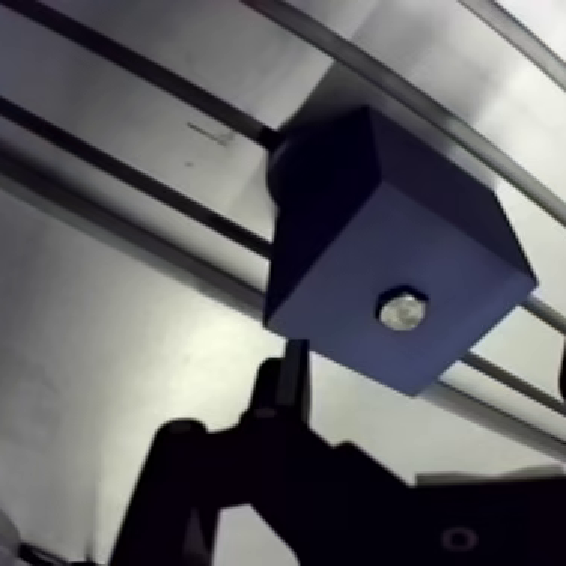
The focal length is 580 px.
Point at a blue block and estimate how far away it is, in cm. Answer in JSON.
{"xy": [392, 223], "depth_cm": 18.8}
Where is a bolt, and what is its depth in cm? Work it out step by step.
Location: (402, 301)
Edge pixels: (378, 309), (426, 309)
Span in pixels = 426 - 378 = 48 px
Actual span ≈ 1.8 cm
Depth = focal length * actual span / span in pixels = 580 * 1.8 / 48 = 21.8 cm
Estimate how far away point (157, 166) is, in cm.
24.8
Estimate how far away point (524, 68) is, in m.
0.222
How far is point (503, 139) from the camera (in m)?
0.242
